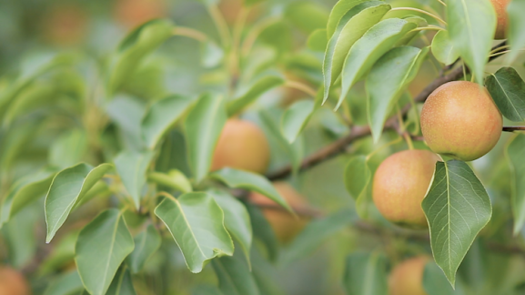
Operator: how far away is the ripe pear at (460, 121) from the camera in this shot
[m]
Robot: roughly 0.56 metres
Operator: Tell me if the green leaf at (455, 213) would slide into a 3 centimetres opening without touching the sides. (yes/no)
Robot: no
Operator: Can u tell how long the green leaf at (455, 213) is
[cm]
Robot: roughly 10 centimetres
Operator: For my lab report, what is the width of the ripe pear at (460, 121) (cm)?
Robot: roughly 6 centimetres
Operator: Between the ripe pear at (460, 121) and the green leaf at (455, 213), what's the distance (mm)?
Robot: roughly 71 millimetres
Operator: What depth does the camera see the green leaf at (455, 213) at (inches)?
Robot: roughly 23 inches
